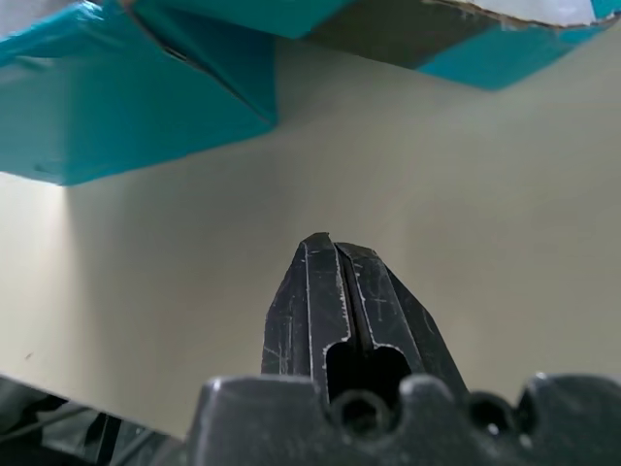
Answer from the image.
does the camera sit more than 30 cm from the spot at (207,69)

No.

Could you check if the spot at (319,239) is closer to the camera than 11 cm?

Yes.

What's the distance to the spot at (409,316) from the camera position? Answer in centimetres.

7 cm.

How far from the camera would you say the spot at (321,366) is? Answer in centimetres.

6 cm.

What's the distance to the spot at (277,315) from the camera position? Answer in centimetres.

7 cm.

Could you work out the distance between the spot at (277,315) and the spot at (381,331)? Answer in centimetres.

2 cm.

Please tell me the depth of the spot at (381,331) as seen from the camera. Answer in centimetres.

6 cm.

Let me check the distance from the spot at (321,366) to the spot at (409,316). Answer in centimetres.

2 cm.

